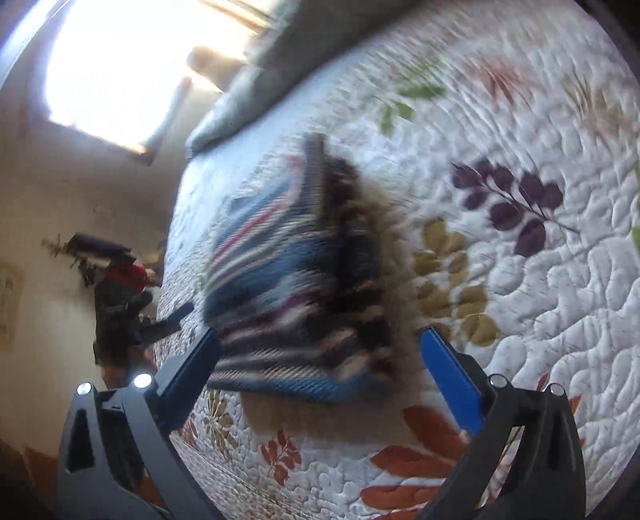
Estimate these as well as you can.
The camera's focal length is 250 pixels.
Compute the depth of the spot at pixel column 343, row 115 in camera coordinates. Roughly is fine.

~0.34 m

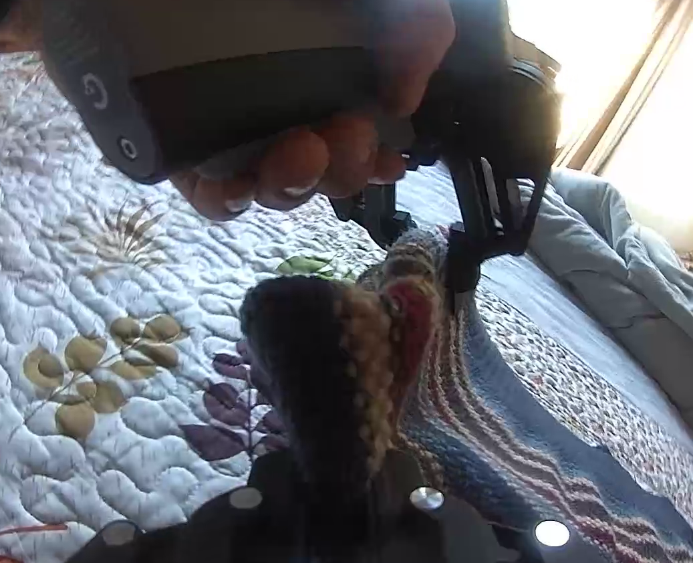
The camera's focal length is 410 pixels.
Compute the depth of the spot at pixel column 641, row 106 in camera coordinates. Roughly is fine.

~1.26 m

